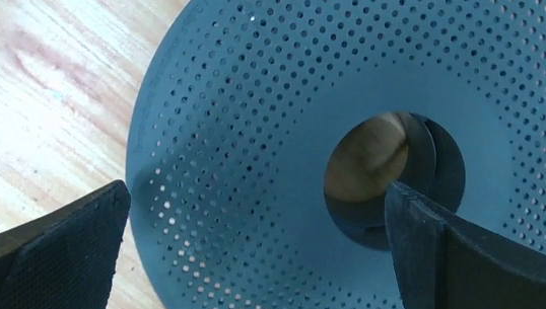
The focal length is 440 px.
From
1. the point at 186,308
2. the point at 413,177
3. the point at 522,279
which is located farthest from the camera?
the point at 413,177

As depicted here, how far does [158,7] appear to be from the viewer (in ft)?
0.680

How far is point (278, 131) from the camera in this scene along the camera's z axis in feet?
0.512

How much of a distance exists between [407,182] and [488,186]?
0.132 feet

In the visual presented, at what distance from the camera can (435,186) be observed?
181 millimetres

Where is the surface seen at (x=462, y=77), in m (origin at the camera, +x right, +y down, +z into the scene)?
(0.068, -0.028, 0.155)

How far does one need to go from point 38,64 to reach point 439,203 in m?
0.196

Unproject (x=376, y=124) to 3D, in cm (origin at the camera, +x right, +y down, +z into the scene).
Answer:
(5.3, -1.6, 22.4)

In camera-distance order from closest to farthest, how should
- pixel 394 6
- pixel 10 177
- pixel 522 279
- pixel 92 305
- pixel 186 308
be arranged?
pixel 522 279, pixel 92 305, pixel 394 6, pixel 186 308, pixel 10 177

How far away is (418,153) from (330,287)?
0.228ft

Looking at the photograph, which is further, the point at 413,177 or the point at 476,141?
the point at 413,177

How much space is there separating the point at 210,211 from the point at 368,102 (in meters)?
0.070

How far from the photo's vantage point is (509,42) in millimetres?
153

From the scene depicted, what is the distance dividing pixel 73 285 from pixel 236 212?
0.214ft

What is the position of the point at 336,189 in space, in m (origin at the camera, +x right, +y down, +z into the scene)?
(0.033, 0.018, 0.228)

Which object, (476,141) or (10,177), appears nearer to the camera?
(476,141)

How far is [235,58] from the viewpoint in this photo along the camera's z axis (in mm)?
149

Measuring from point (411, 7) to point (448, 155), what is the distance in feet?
0.195

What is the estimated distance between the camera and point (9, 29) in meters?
0.206

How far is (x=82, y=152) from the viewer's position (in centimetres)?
22.1

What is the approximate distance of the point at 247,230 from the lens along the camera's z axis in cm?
16.3

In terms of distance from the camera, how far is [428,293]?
0.109 m

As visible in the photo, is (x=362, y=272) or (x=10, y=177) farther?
(x=10, y=177)
